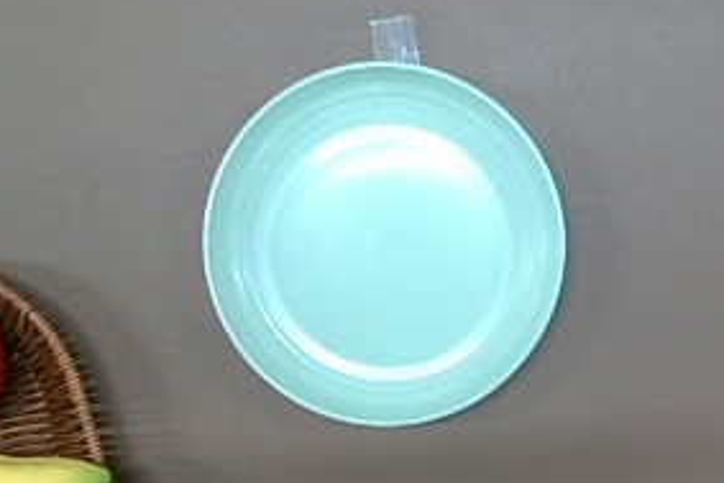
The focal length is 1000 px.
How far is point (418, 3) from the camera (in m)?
0.544
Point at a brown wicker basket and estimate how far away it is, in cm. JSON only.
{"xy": [37, 415], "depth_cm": 57.8}
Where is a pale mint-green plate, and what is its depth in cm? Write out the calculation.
Pixel: (385, 213)
Edge pixels: (383, 62), (383, 425)
Apparent span = 425 - 62 = 363 px
Actual span ≈ 19.7 cm
Distance = focal length · actual span / apparent span = 1000 · 19.7 / 363 = 54.3 cm
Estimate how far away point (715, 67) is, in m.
0.537
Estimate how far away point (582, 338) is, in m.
0.561
